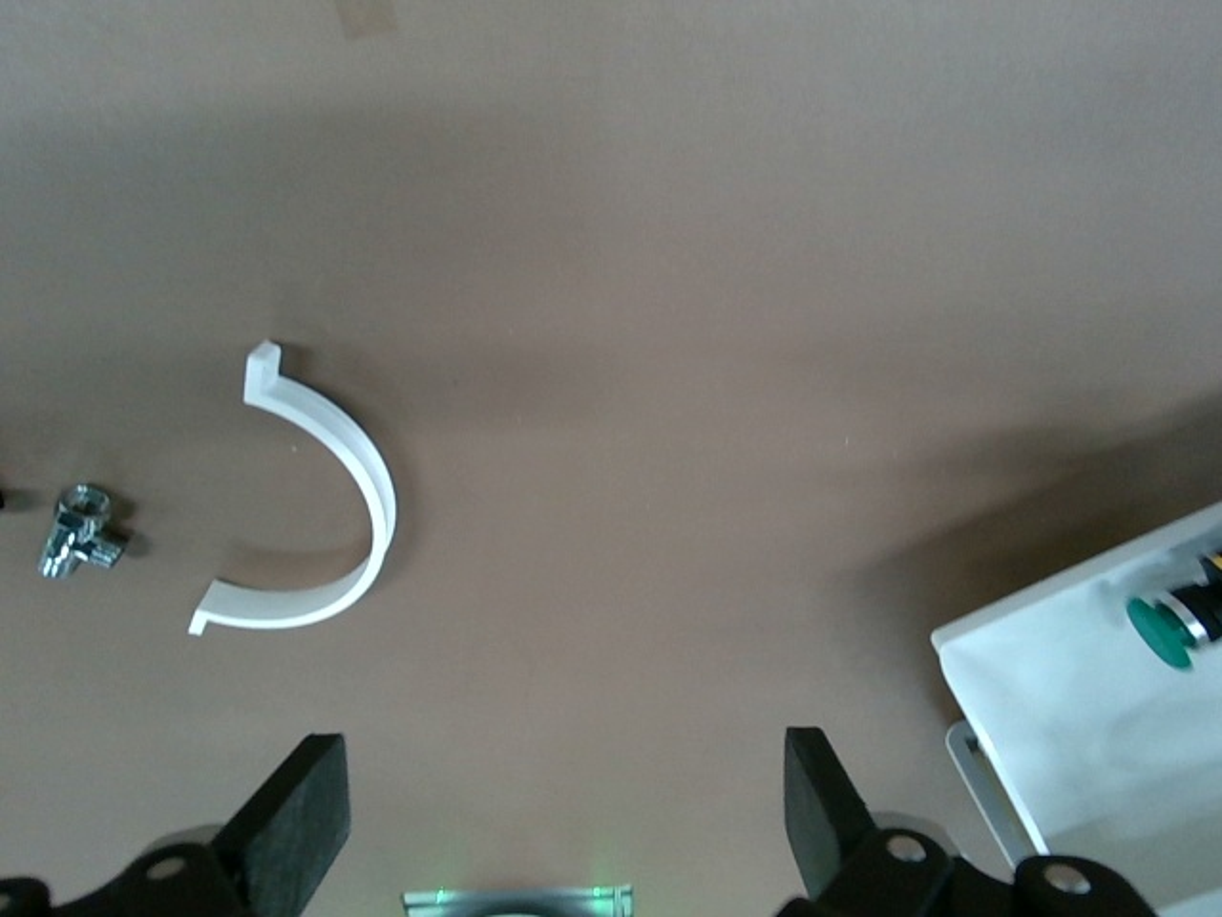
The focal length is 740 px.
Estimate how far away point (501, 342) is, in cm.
37.9
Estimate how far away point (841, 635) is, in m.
0.49
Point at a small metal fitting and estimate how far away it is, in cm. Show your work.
Pixel: (79, 532)
Opposite edges: (84, 484), (84, 562)
Span in the image = 562 - 484 = 78 px
True span ≈ 4.6 cm
Distance from the camera = focal length · true span / span in the image = 740 · 4.6 / 78 = 43.6 cm
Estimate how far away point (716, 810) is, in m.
0.57
